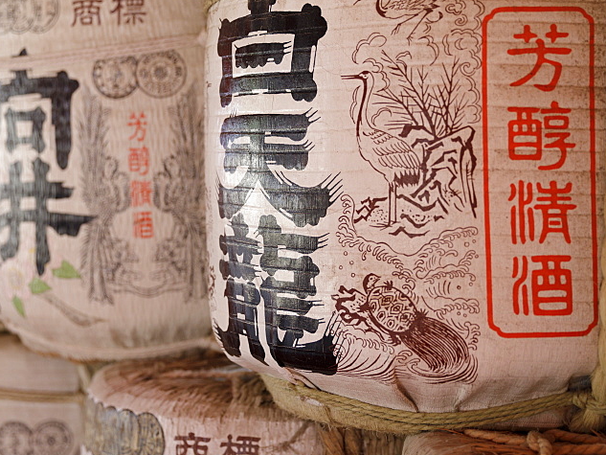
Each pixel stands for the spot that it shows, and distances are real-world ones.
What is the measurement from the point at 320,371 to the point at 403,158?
180mm

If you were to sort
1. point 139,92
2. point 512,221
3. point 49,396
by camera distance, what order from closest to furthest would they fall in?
point 512,221, point 139,92, point 49,396

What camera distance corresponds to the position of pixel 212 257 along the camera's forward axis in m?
0.86

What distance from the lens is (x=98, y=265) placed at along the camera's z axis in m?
1.02

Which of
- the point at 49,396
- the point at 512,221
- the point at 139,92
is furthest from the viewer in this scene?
the point at 49,396

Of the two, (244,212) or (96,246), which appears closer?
(244,212)

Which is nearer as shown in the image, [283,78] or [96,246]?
[283,78]

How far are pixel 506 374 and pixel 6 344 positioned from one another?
2.40ft

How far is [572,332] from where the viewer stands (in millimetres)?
696

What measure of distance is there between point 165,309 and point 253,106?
337 mm

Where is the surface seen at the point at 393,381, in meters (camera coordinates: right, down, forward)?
(0.07, 0.12, 0.72)

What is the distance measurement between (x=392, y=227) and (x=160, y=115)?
40cm

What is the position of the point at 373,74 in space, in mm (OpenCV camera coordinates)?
(52, -113, 701)

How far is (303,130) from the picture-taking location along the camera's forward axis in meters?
0.73

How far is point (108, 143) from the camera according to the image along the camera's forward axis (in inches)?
39.7

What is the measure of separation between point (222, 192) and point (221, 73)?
102 millimetres

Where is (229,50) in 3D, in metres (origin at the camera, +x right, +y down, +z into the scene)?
(-0.06, -0.15, 0.80)

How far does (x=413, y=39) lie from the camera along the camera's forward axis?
694 millimetres

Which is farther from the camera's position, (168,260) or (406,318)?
(168,260)

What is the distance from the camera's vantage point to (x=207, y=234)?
88cm

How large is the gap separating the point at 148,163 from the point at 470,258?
1.44 feet

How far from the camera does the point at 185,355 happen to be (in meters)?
1.09

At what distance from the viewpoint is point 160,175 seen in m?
1.01
